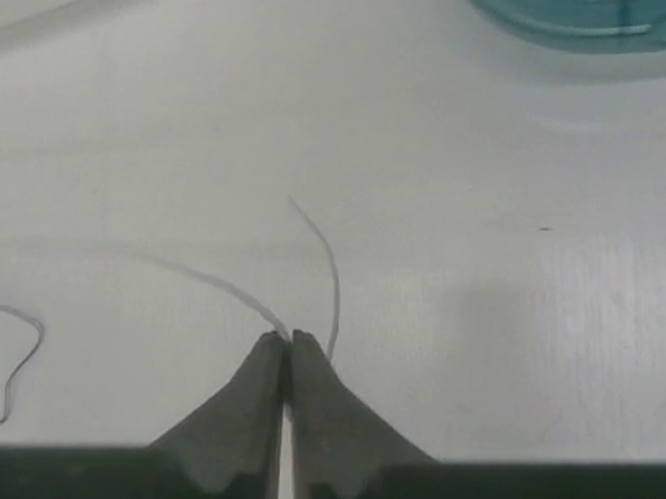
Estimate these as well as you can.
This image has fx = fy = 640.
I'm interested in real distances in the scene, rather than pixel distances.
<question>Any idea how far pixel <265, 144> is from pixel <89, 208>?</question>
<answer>139 mm</answer>
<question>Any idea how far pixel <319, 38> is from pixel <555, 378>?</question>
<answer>248 mm</answer>
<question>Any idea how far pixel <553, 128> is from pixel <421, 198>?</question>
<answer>82 mm</answer>
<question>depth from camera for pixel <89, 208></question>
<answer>443 mm</answer>
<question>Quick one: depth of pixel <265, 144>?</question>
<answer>412 mm</answer>
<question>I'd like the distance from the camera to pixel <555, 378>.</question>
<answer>361 mm</answer>
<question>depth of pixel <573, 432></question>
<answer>357 mm</answer>
